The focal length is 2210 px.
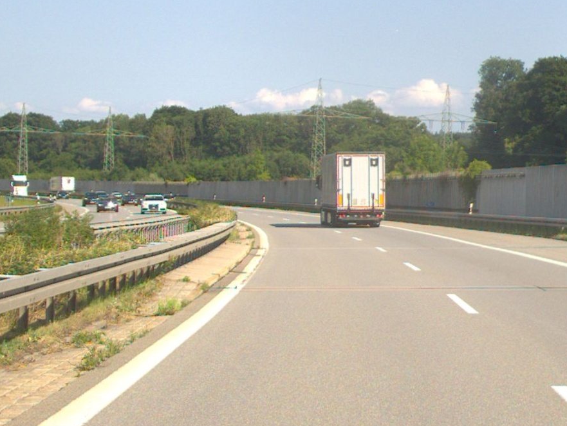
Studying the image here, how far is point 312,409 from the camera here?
1598 cm

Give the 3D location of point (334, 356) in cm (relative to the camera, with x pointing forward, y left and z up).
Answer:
(2155, -50, -139)

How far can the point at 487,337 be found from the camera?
962 inches

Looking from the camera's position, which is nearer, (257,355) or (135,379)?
(135,379)

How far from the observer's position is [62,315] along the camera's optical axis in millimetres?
25598

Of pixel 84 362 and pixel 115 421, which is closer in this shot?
pixel 115 421

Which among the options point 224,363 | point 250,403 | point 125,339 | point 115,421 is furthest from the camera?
point 125,339

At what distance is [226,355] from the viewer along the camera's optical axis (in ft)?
71.0

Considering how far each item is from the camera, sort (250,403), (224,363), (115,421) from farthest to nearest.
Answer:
(224,363), (250,403), (115,421)

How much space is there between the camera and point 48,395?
675 inches

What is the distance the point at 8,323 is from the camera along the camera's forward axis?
70.0 feet

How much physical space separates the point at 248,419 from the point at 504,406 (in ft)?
7.01

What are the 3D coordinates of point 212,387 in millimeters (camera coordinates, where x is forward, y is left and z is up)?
(17970, 582, -1408)

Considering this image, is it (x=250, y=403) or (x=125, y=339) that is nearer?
(x=250, y=403)

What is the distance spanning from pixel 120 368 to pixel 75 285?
11.3 ft

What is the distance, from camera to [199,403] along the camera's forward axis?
1658 centimetres

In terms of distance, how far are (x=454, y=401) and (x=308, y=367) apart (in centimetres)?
342

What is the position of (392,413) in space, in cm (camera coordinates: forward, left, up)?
(1584, -78, -143)

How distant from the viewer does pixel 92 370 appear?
19.7 m

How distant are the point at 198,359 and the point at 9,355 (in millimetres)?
1837

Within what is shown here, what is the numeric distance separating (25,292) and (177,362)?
63.0 inches

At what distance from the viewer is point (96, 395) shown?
17082mm

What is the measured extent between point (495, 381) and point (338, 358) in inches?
108
